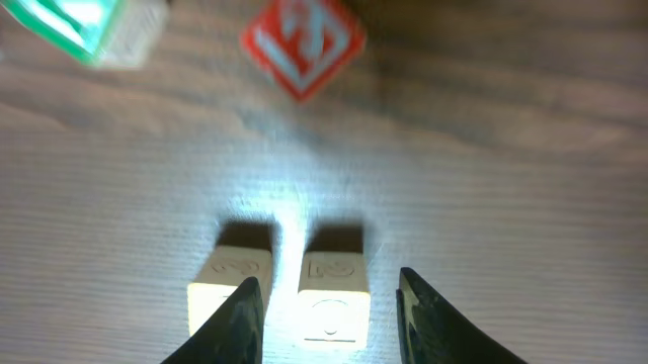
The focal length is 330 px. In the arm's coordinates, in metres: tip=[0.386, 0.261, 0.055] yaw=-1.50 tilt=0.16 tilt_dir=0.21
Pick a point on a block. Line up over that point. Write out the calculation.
Block: pixel (334, 297)
Going straight down, the gripper lands at: (324, 219)
Offset right in the image: about 0.004 m
Offset up in the image: about -0.022 m
Image right, in the arm's axes = (cos(yaw), sin(yaw)) = (cos(-1.50), sin(-1.50)) = (0.071, -0.997)
Image up, in the arm's axes = (-sin(yaw), cos(yaw)) = (0.997, 0.071)
Move = offset right * image right + offset up * image up = 0.004 * (0.071, -0.997) + (-0.022) * (0.997, 0.071) = (-0.022, -0.006) m
Target = tip + move = (0.386, 0.261) + (-0.022, -0.006) = (0.364, 0.255) m
Length of the move = sqrt((-0.022)^2 + (-0.006)^2) = 0.023 m
Lined up before moving (within 0.02 m)? 0.023 >= 0.02, so no
